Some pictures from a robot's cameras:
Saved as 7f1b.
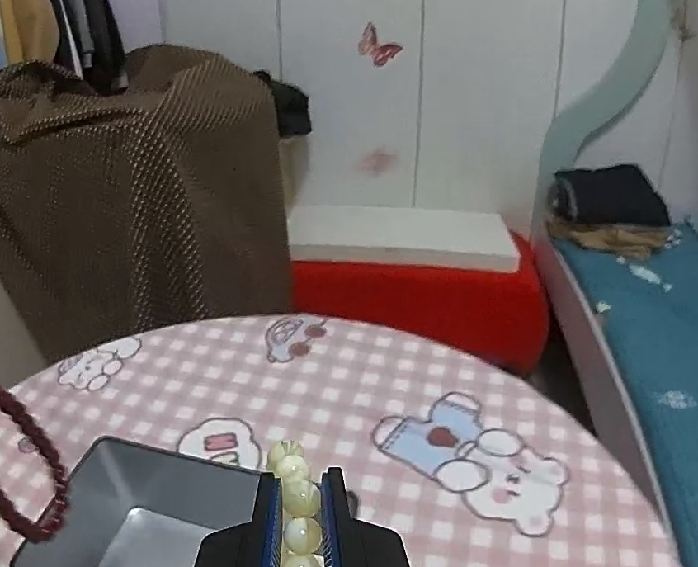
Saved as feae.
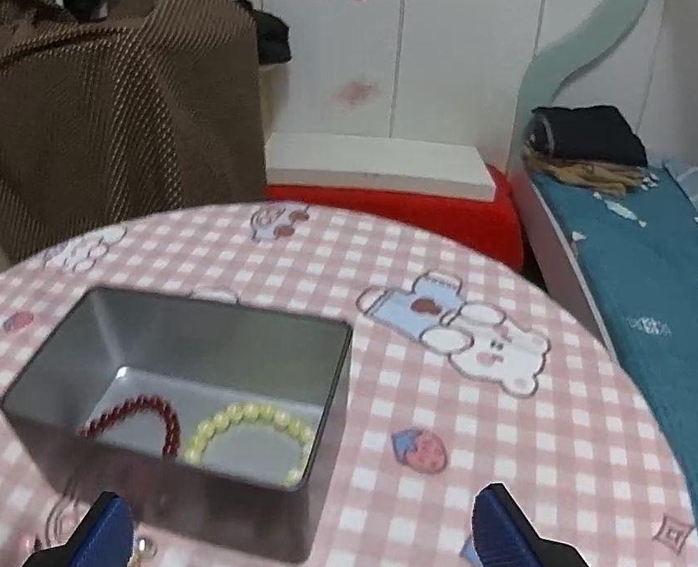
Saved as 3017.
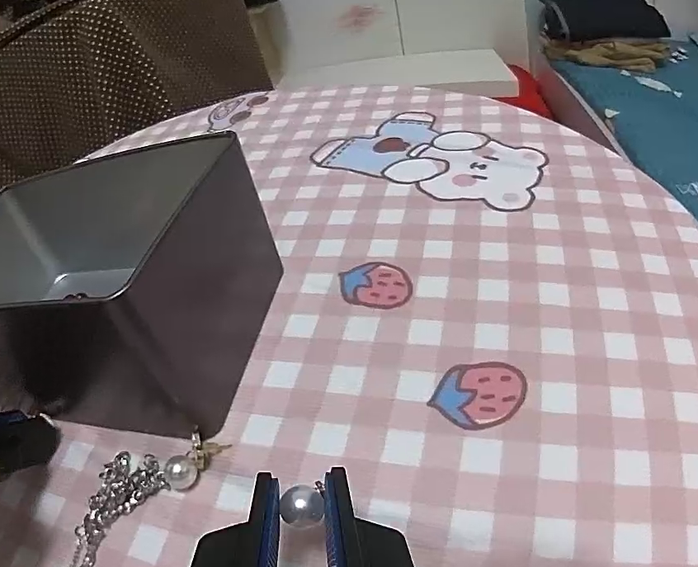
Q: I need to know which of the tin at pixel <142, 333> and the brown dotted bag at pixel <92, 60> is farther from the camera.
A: The brown dotted bag.
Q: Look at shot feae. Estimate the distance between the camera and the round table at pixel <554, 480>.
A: ~24.7 centimeters.
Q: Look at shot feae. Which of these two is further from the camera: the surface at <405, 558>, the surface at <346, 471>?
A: The surface at <346, 471>.
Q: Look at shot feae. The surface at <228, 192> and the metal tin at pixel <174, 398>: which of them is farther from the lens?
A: The surface at <228, 192>.
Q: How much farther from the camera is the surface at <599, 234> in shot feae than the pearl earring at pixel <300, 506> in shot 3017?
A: 97.2 centimeters.
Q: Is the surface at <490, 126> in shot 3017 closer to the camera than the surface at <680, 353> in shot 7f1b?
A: Yes.
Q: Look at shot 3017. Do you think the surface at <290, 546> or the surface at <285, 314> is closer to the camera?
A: The surface at <290, 546>.
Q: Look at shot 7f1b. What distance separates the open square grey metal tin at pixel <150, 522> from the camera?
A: ~26.6 centimeters.
